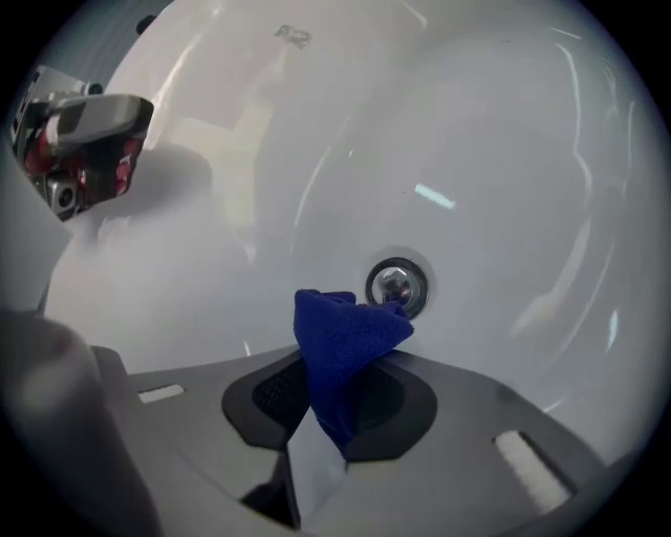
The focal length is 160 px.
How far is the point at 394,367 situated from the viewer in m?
0.07

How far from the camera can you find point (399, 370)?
0.06 m
